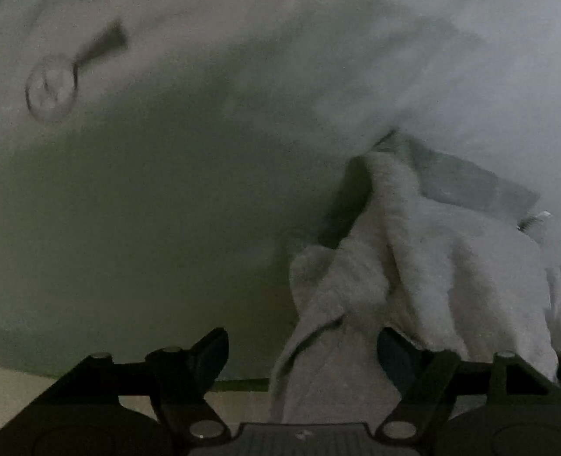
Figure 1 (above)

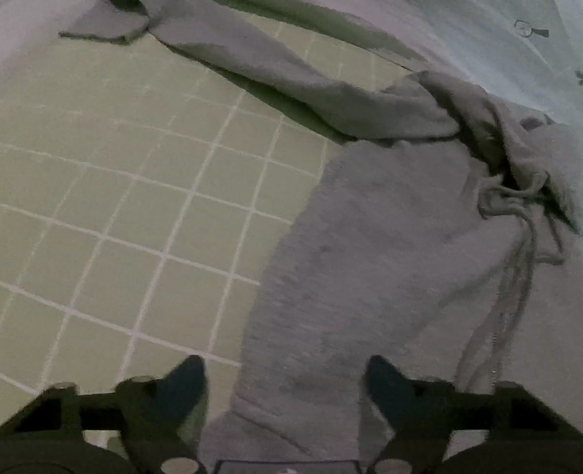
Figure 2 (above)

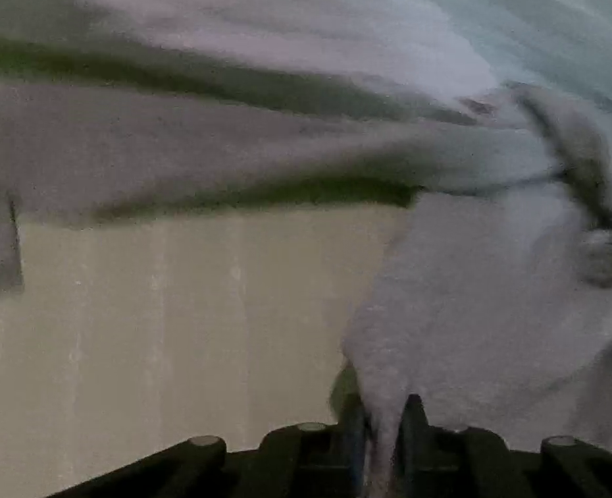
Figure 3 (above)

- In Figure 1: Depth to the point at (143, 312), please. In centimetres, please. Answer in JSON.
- {"value_cm": 22}
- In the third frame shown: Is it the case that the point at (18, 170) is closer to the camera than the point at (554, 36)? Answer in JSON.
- {"value": true}
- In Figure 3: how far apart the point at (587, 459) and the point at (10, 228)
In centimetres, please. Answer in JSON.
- {"value_cm": 28}
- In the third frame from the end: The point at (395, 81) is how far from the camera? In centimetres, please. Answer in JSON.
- {"value_cm": 14}
